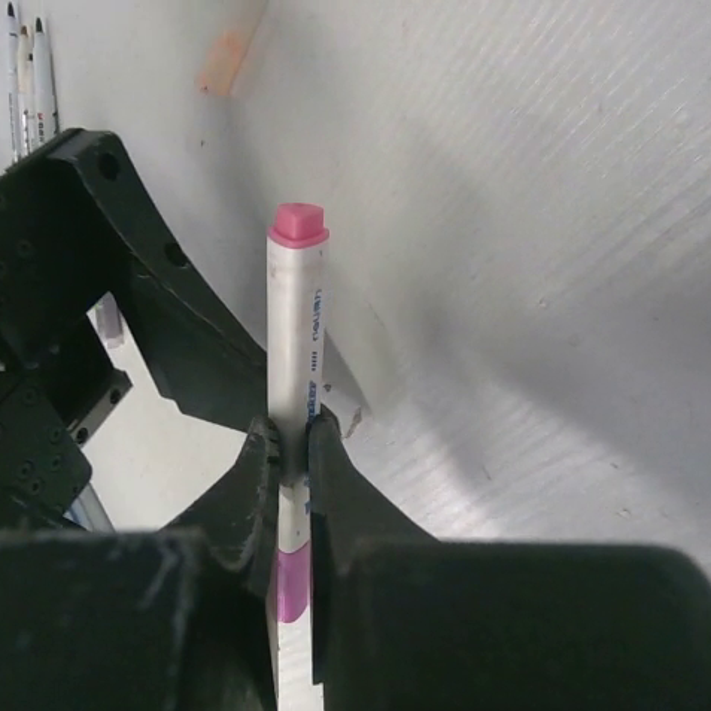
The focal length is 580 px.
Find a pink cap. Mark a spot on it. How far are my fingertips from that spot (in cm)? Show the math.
Where the fingertips would meet: at (297, 430), depth ≈ 14.9 cm
Pink cap: at (298, 222), depth ≈ 11.6 cm
Forward = object depth − fingertip depth = 11.6 − 14.9 = -3.3 cm
Right of the fingertips ≈ 0.1 cm
Down from the fingertips ≈ -4.5 cm
Distance = √(forward² + right² + down²) = √((-3.3)² + 0.1² + (-4.5)²) = 5.6 cm
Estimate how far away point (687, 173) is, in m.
0.123
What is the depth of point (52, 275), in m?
0.172
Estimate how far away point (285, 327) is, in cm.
12.6
